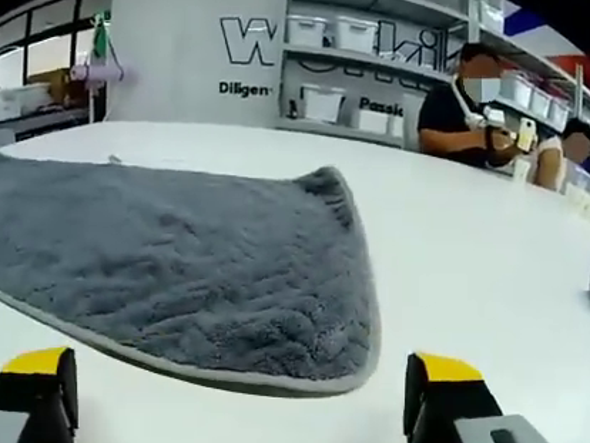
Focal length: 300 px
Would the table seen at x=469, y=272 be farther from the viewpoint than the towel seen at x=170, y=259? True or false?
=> True
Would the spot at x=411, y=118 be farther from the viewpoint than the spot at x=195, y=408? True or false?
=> True
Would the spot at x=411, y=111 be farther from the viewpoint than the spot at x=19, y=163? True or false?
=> True
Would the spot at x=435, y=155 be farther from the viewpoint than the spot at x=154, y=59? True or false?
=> False
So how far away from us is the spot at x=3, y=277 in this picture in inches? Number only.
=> 5.5
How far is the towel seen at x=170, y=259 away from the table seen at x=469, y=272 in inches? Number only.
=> 10.8
